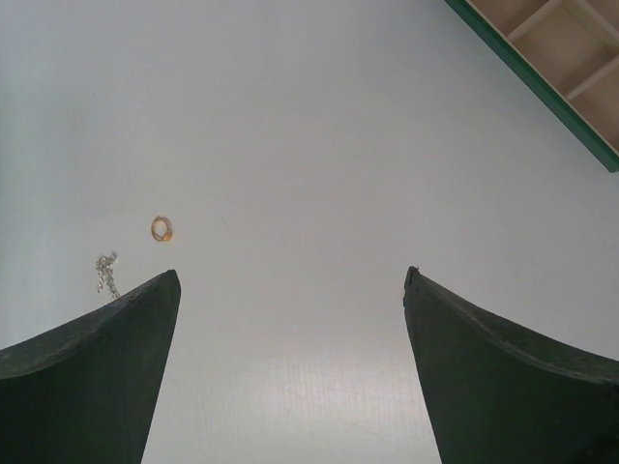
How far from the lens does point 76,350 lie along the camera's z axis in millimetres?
79

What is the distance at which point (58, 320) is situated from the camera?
0.443m

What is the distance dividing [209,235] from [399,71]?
204 millimetres

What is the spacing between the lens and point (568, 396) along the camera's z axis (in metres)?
0.063

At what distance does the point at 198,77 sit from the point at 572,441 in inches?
14.44

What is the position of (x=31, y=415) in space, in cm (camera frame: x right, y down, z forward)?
(-4.4, 2.9, 6.4)

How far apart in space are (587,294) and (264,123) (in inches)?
10.14

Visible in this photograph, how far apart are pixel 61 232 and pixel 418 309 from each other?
42.5cm

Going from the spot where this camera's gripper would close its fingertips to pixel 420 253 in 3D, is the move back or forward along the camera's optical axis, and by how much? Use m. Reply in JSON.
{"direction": "forward", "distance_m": 0.151}

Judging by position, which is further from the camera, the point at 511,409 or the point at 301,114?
the point at 301,114

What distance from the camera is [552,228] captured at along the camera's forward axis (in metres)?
0.270

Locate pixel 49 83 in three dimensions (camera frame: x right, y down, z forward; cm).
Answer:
(-27.6, -15.8, 42.9)

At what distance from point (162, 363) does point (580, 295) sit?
0.839ft

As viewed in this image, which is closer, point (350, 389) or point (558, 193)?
point (558, 193)

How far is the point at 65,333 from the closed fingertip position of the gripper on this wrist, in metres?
0.077

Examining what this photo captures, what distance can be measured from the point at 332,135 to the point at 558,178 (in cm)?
15.4

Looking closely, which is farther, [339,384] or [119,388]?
[339,384]

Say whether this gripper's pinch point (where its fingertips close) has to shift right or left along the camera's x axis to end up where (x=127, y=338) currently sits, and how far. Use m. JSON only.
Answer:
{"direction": "left", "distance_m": 0.038}

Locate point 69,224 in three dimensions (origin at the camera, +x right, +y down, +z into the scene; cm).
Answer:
(-25.4, -0.8, 42.9)

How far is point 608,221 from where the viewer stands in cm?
25.8

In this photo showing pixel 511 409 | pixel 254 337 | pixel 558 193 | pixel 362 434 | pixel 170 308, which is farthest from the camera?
pixel 254 337

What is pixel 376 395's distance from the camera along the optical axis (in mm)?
318

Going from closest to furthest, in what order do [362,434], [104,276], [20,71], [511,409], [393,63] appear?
[511,409], [393,63], [362,434], [104,276], [20,71]

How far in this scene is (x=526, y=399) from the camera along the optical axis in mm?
73

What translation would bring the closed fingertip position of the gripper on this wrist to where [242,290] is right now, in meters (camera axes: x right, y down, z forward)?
(-0.051, 0.033, 0.206)

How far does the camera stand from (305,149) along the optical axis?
0.328 meters

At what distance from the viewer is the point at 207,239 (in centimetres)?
36.6
